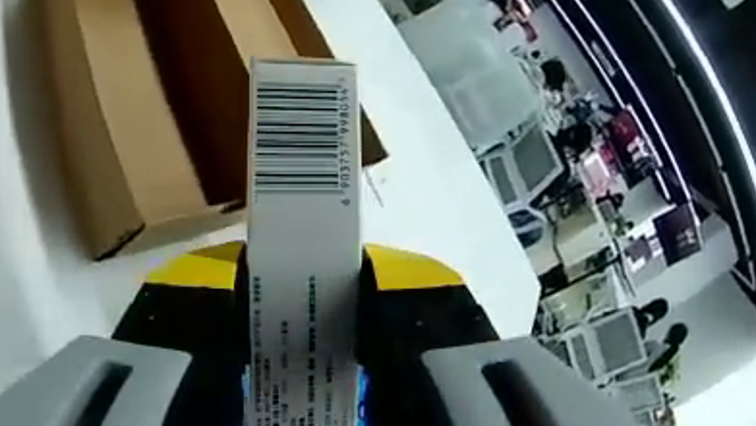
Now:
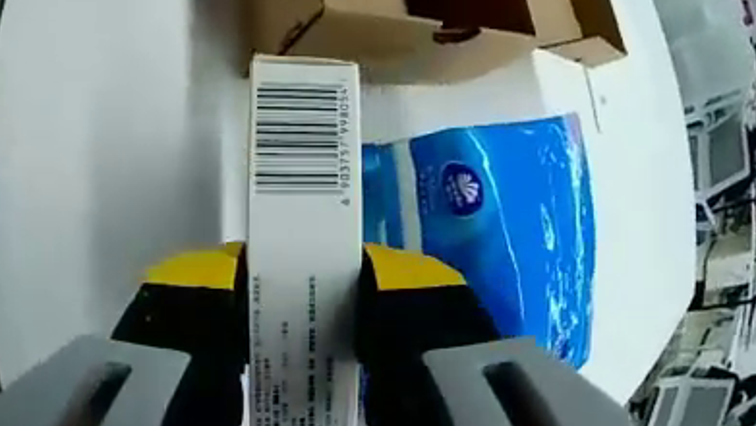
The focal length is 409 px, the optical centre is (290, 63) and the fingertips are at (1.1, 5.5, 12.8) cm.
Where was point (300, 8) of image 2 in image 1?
[121, 212]
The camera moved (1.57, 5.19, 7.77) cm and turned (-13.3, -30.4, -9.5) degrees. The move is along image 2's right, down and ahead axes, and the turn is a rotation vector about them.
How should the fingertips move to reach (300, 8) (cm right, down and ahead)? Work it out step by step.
Match in image 1: (121, 212)
Lens distortion: too large to triangulate
Estimated depth ≈ 17.8 cm
Right of the camera = (x - centre x) · depth / focal length = (300 - 290) · 17.8 / 409 = 0.4 cm
Down from the camera = (y - centre y) · depth / focal length = (8 - 63) · 17.8 / 409 = -2.4 cm
From the fingertips = (right, down, depth) - fingertips = (0.4, -2.4, 17.8) - (1.1, 5.5, 12.8) = (-0.7, -7.9, 5.0) cm
Between the fingers? no
